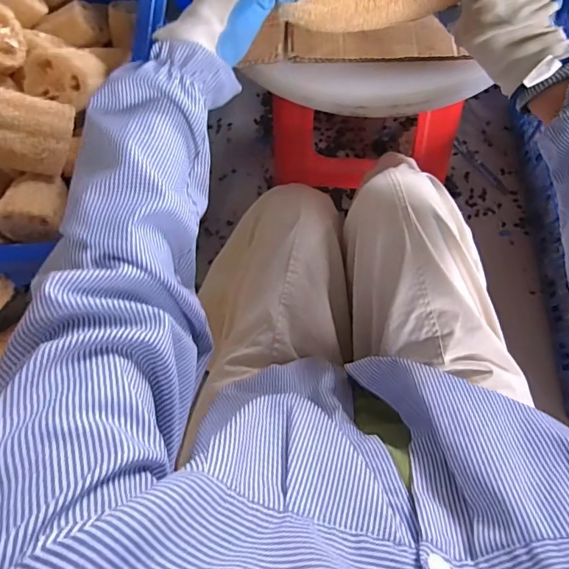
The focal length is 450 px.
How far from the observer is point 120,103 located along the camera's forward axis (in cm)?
33.2

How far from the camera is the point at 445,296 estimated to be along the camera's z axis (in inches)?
17.37

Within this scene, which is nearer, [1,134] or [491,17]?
[491,17]

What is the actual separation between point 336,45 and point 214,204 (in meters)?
0.58

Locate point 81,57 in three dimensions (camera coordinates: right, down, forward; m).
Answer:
(-0.294, -0.336, 0.643)

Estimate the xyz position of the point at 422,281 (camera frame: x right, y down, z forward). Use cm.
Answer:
(13.8, -0.7, 44.3)

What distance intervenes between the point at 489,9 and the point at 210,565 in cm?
41.8

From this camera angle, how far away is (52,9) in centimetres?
75.4

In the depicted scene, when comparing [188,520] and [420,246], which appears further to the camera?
[420,246]

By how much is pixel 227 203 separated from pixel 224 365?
56.9 cm

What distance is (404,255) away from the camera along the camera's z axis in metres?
0.44

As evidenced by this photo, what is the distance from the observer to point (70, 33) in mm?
730

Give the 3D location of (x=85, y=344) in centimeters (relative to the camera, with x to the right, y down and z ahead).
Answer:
(-10.5, 2.8, 26.8)

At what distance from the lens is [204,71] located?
1.139ft

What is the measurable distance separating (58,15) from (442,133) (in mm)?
662

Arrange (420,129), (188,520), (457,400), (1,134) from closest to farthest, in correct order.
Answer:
(188,520) → (457,400) → (1,134) → (420,129)

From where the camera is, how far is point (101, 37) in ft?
2.54

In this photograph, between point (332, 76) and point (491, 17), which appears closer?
point (491, 17)

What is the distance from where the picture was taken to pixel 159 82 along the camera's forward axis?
12.82 inches

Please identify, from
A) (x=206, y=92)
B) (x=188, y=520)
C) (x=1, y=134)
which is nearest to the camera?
(x=188, y=520)

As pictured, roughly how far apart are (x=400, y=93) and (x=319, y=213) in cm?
16.6

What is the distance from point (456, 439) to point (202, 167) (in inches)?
10.44

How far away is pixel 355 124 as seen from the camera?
3.277 ft
